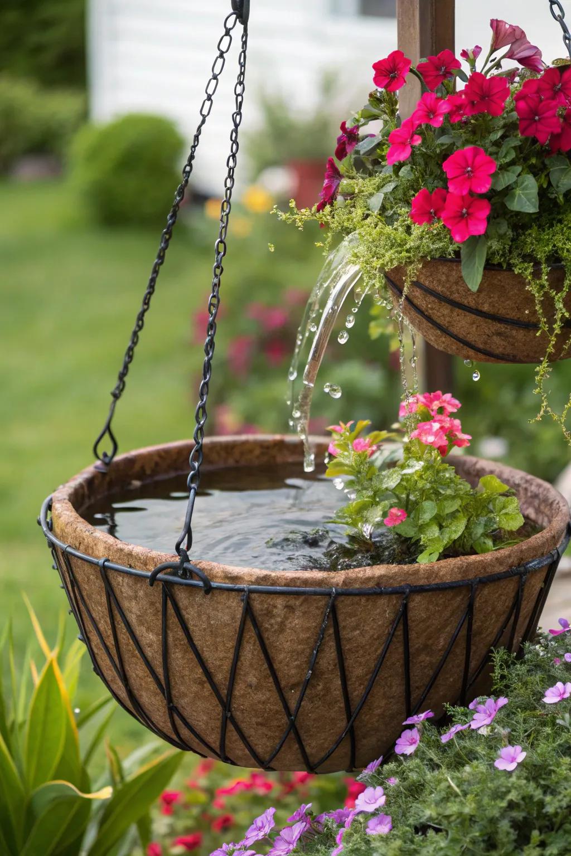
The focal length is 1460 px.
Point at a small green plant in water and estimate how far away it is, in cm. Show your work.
Position in the image: (420, 487)
Edges: (329, 429), (516, 542)
Apparent size = sqrt((516 - 329)**2 + (542 - 429)**2) = 218 px
True size ~ 18.4 cm
Distance = focal length * true size / apparent size = 1460 * 18.4 / 218 = 123.2 cm
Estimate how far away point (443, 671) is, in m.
1.16
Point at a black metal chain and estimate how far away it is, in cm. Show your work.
Position in the image: (213, 306)
Edges: (183, 563), (243, 33)
Apparent size = sqrt((243 - 183)**2 + (563 - 33)**2) = 533 px
True size ~ 42.5 cm
Distance = focal length * true size / apparent size = 1460 * 42.5 / 533 = 116.4 cm
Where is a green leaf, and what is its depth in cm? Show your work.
Position in the image: (473, 260)
Edges: (471, 290), (476, 234)
Apparent size = sqrt((476 - 471)**2 + (290 - 234)**2) = 56 px
True size ~ 4.4 cm
Distance = focal length * true size / apparent size = 1460 * 4.4 / 56 = 114.7 cm
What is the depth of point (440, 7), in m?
1.33
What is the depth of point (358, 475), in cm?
125.1
